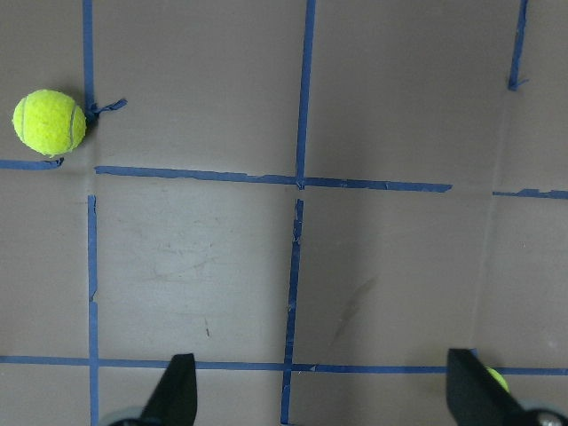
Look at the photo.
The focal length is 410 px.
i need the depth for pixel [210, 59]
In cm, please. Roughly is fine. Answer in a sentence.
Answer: Looking through the camera, pixel [210, 59] is about 45 centimetres away.
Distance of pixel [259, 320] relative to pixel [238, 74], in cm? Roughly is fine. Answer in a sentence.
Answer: The direct distance between pixel [238, 74] and pixel [259, 320] works out to 29 centimetres.
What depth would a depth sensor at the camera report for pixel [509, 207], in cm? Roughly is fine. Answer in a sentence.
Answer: Pixel [509, 207] sits 51 centimetres from the camera.
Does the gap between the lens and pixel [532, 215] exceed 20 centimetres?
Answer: yes
